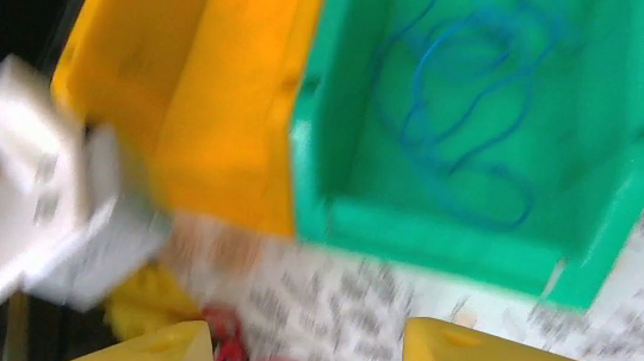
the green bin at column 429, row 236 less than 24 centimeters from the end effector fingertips yep
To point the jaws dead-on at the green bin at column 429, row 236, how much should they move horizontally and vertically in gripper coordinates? 5.1 centimeters to the right, 3.4 centimeters down
